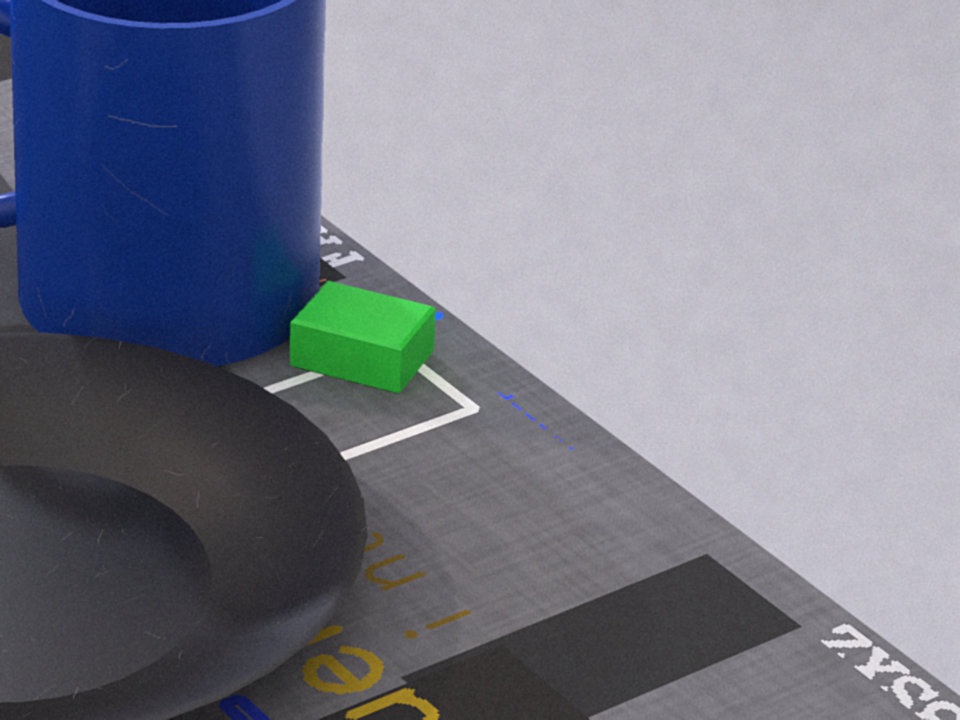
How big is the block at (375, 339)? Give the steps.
Physical span ≈ 4.2 cm
Endpoints: (293, 319), (430, 353)
Apparent span = √((430 − 293)² + (353 − 319)²) = 141 px
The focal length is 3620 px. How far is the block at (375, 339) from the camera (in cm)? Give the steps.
Distance = focal length × physical span ÷ apparent span = 3620 × 4.2 ÷ 141 = 107.8 cm
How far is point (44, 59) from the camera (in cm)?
100.6
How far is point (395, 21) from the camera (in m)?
3.08
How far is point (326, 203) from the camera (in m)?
2.81
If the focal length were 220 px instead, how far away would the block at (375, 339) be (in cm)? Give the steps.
Distance = focal length × physical span ÷ apparent span = 220 × 4.2 ÷ 141 = 6.6 cm
